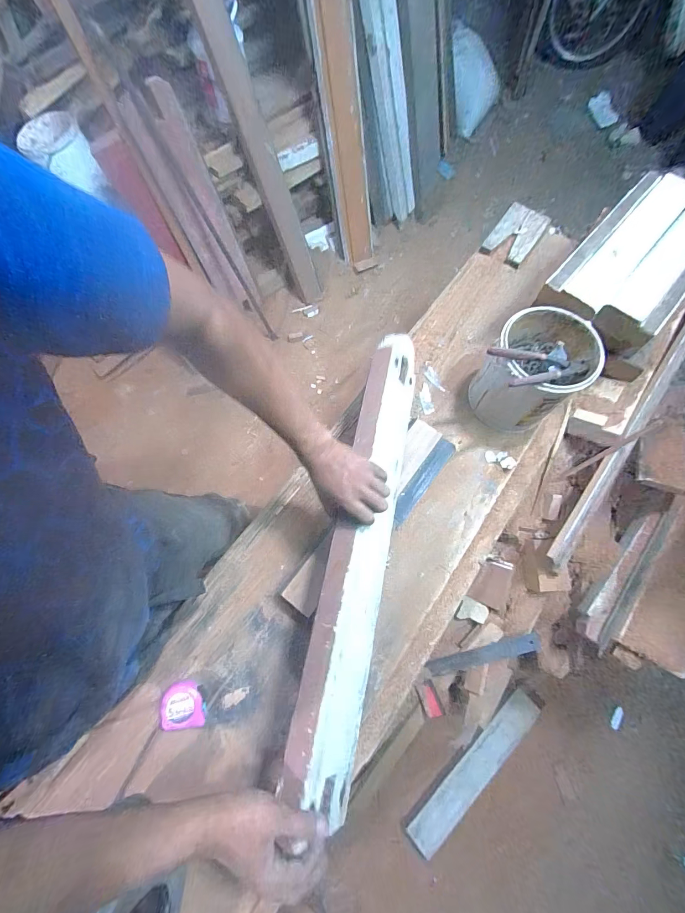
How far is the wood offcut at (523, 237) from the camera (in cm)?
96.5
